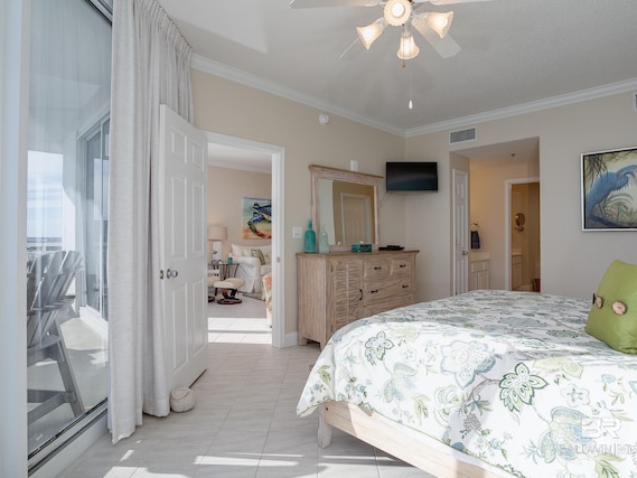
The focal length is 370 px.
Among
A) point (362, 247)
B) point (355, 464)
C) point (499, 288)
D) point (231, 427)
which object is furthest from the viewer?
point (499, 288)

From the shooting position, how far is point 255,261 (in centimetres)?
693

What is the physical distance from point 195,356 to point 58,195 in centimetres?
162

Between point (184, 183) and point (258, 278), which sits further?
point (258, 278)

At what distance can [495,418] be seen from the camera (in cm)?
130

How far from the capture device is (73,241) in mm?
1958

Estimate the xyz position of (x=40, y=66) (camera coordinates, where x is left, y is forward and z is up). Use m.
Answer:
(1.30, 1.70, 0.81)

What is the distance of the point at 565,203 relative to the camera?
160 inches

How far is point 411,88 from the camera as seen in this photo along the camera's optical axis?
3825mm

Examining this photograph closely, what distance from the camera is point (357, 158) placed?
4658mm

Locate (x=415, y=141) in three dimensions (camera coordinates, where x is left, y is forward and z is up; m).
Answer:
(-1.40, 5.29, 1.40)

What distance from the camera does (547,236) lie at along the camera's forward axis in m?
4.19

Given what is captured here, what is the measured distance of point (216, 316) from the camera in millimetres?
5347

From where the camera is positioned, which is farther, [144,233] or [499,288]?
[499,288]

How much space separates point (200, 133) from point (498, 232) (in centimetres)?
548

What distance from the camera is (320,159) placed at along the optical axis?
422cm

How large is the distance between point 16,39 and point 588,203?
474cm

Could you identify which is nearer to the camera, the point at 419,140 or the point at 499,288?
the point at 419,140

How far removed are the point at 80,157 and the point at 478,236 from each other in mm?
6400

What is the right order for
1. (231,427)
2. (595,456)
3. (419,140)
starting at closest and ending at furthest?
(595,456), (231,427), (419,140)

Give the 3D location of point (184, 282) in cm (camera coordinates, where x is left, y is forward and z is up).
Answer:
(101, 274, -33)

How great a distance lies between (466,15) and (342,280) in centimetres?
243

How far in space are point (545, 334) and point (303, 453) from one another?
133cm
